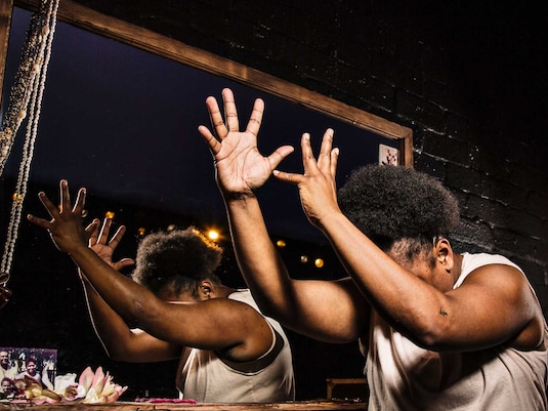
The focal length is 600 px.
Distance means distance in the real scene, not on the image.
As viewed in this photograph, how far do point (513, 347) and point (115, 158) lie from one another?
3.89 feet

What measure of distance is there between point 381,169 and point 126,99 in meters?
0.77

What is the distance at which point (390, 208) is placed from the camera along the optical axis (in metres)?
1.66

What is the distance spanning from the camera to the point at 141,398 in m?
1.62

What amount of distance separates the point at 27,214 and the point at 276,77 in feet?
3.11

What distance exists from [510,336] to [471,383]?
18cm

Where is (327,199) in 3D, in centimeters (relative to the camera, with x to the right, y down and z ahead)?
(12, -1, 134)

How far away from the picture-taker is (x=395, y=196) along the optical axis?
5.50 feet

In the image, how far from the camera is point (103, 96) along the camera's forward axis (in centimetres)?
171

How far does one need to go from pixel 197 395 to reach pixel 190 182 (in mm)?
619

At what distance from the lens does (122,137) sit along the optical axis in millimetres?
1715

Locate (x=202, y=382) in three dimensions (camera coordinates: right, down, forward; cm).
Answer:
(-21, 51, 171)

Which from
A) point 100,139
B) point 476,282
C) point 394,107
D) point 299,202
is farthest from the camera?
point 394,107

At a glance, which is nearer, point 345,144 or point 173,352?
point 173,352

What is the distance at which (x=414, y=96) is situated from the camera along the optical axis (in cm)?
259

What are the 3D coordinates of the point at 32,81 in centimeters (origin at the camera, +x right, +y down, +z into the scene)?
(-63, -32, 158)

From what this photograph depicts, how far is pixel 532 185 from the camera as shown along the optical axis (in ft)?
9.90

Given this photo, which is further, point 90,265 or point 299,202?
point 299,202

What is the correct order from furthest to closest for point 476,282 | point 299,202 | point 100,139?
point 299,202
point 100,139
point 476,282

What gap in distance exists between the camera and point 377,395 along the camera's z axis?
1.66 metres

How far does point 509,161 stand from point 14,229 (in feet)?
7.56

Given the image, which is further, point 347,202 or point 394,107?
point 394,107

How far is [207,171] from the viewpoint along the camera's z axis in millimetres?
1862
